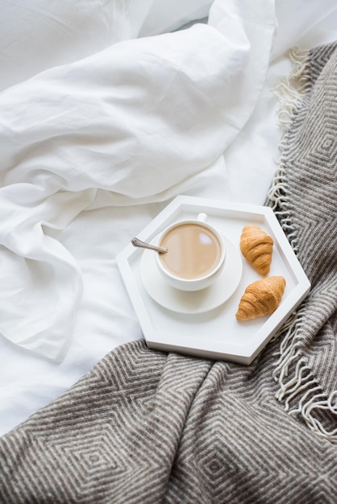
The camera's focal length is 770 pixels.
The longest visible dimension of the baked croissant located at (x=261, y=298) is 9 centimetres.
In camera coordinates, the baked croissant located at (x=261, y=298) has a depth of 112 centimetres.
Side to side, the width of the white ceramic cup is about 10 centimetres.
